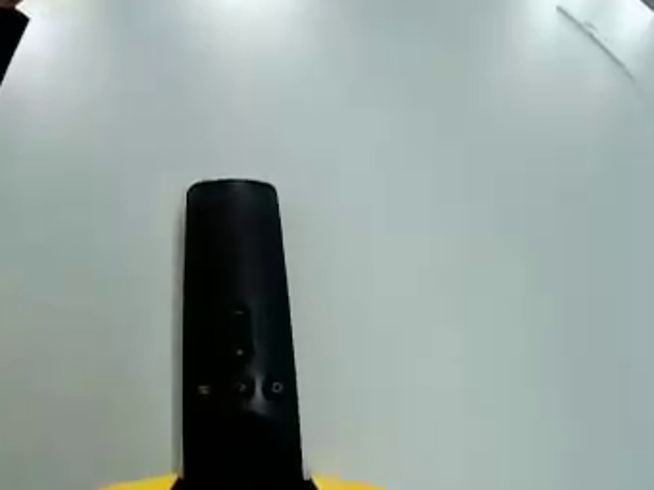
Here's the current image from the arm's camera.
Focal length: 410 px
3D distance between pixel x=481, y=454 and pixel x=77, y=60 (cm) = 33.3
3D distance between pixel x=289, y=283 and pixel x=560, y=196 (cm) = 15.6
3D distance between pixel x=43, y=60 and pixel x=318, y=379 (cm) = 30.5
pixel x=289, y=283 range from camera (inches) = 6.1
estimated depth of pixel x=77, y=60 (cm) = 23.3
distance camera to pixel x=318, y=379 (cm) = 13.6
